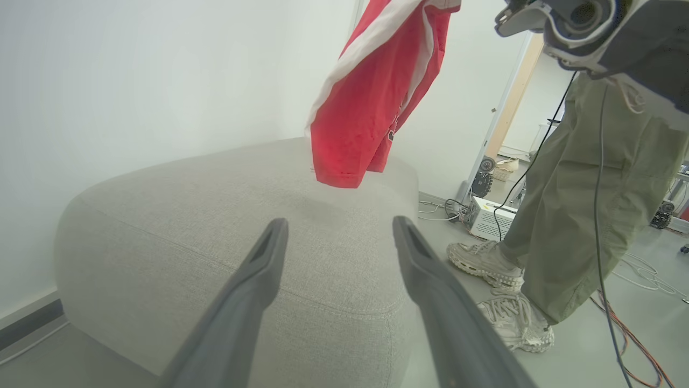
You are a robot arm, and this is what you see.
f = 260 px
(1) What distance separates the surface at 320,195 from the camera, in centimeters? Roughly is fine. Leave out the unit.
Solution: 49
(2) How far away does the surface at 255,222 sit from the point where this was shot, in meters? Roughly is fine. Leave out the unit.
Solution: 0.37
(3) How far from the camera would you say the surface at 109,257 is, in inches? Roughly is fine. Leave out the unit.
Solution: 13
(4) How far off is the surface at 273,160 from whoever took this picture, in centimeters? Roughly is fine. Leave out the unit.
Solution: 61
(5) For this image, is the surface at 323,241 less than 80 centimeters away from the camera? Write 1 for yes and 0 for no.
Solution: 1
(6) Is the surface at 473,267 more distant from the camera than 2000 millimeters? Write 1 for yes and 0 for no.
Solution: 0
